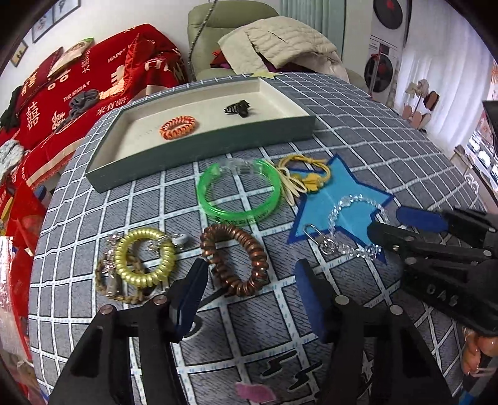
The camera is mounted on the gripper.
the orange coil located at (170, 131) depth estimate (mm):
228
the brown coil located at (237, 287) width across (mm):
38
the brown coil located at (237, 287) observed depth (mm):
118
